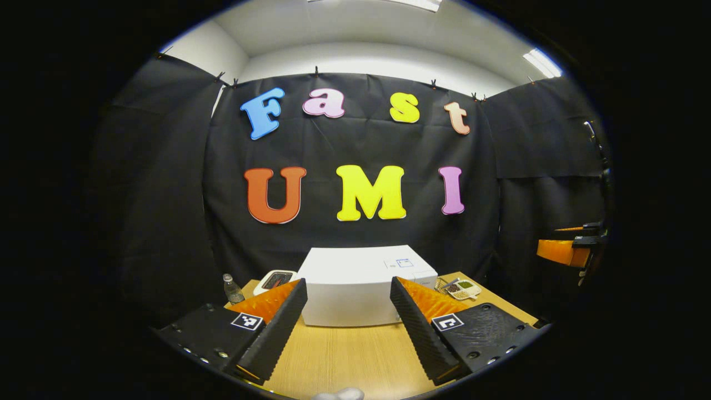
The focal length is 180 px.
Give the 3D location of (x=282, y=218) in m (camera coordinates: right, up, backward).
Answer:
(-0.351, -0.084, -0.808)

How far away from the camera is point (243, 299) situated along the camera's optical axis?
1.415 ft

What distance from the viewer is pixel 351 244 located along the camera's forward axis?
0.873 m

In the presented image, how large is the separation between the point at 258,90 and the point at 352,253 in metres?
1.167

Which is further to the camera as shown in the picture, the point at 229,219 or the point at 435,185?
the point at 435,185

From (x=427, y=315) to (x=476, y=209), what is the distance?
43.42 inches

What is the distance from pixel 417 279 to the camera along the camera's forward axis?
0.428 meters

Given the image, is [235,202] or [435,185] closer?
[235,202]

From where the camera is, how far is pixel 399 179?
0.910 meters

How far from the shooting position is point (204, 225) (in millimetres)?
675

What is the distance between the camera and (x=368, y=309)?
44.3 centimetres

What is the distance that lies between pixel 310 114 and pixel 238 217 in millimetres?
724

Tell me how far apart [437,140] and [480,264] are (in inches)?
38.28

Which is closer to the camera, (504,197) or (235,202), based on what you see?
(235,202)

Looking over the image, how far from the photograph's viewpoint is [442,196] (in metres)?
0.895

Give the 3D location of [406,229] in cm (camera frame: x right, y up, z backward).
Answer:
(27.1, -15.8, -89.9)

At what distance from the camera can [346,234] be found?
870mm

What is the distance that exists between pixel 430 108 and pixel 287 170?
97.2cm

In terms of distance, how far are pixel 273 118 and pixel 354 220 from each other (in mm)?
778

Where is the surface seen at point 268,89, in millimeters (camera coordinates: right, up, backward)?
(-530, 793, -781)

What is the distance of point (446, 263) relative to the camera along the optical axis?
0.912 m
